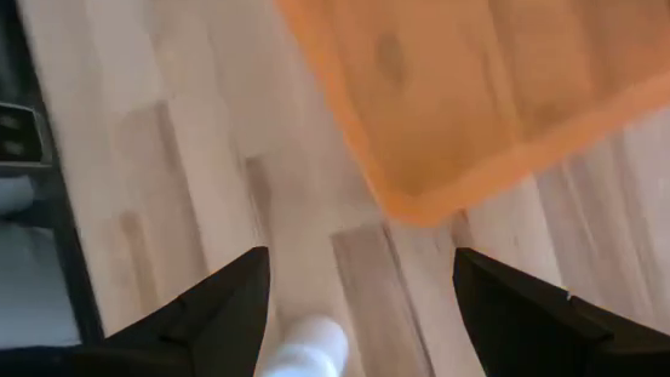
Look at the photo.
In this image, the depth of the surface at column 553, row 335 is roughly 3 in.
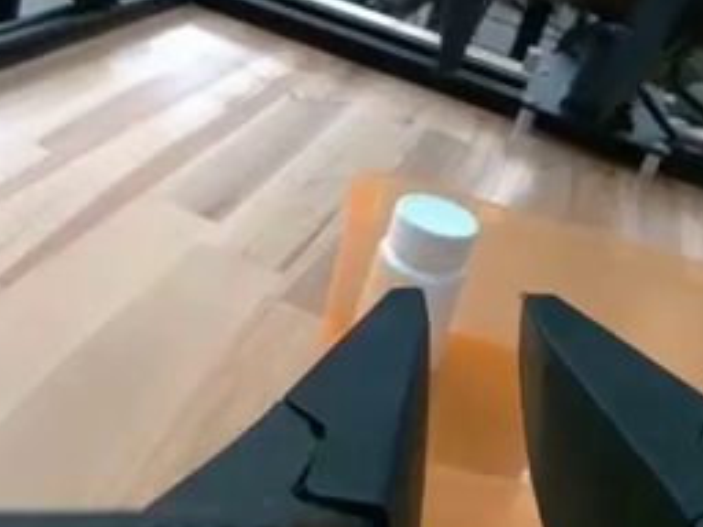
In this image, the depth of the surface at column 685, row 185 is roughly 28 in.
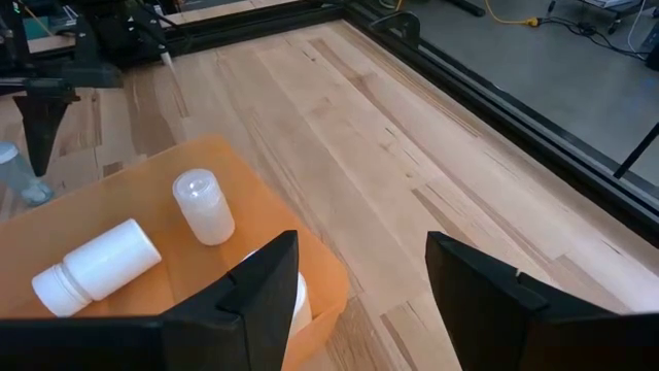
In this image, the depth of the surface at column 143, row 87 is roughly 18 in.
